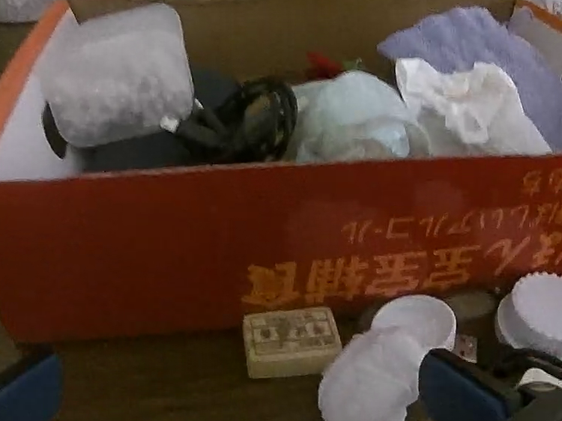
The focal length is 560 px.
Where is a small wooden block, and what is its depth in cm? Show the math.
Location: (292, 341)
Edges: (244, 348), (341, 338)
Apparent size = sqrt((341 - 244)^2 + (348 - 338)^2) = 98 px
Actual size ≈ 3.3 cm
Distance from the camera = focal length * actual size / apparent size = 560 * 3.3 / 98 = 18.9 cm
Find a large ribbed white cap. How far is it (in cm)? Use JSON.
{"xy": [547, 315], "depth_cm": 18.4}
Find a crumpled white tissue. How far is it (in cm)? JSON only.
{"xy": [367, 393], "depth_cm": 15.6}
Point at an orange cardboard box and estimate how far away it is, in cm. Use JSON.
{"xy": [322, 232], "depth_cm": 17.5}
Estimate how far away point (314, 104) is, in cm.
22.2
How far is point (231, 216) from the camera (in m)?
0.17
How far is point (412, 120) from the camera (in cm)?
22.0
